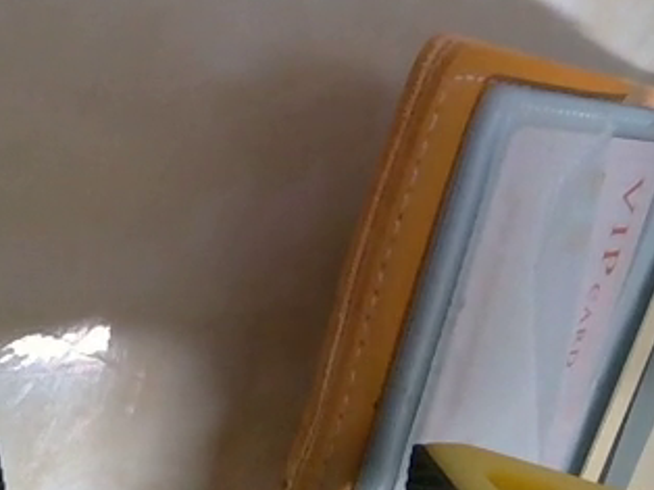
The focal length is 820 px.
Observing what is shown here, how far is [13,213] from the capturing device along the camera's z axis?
86mm

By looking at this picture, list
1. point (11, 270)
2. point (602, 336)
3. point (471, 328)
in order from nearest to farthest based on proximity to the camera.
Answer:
point (11, 270)
point (471, 328)
point (602, 336)

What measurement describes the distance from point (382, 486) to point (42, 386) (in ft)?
0.142

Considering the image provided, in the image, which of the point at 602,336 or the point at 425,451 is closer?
the point at 425,451

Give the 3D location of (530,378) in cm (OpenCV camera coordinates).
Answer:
(2.9, 1.9, 12.7)

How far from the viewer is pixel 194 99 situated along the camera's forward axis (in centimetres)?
9.5

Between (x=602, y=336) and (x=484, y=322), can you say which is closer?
(x=484, y=322)

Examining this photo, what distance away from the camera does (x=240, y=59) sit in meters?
0.096

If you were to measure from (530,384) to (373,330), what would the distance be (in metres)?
0.039

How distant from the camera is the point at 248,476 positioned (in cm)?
12.4

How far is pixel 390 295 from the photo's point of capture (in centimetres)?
9.8

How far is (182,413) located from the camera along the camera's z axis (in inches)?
4.40

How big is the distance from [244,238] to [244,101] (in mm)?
18

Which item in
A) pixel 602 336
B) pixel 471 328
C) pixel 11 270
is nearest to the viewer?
pixel 11 270

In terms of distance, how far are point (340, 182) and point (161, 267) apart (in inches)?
1.11

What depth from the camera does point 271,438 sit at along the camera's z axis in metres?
0.124

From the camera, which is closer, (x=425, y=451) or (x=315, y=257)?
(x=425, y=451)

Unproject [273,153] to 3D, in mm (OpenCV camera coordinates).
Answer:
(-7, -12, 105)

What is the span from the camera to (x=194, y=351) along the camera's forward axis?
10.9cm

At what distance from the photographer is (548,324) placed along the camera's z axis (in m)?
0.125

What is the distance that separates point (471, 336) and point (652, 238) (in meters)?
0.045

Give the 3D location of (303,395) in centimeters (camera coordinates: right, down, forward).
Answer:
(-0.4, 2.2, 12.5)
